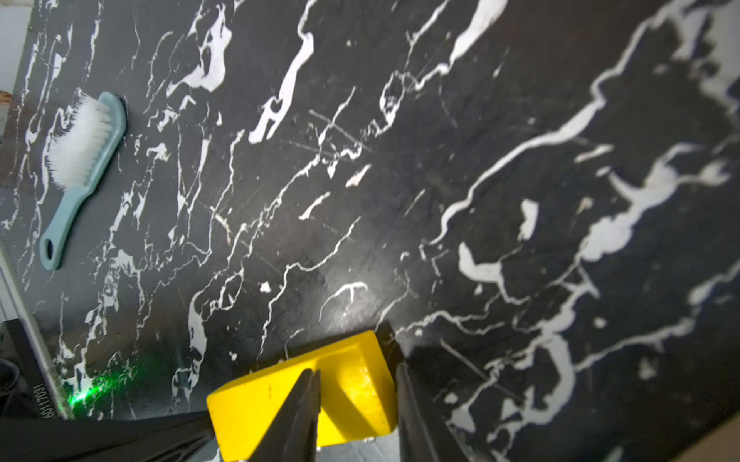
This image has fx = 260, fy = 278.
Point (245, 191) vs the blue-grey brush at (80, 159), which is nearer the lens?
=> Going with point (245, 191).
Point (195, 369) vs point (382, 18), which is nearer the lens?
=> Going with point (382, 18).
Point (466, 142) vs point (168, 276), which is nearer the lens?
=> Going with point (466, 142).
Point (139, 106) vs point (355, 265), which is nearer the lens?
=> Going with point (355, 265).
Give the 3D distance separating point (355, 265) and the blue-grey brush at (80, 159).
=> ~7.9 in
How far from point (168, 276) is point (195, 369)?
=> 2.1 in
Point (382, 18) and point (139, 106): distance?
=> My estimate is 6.3 in.
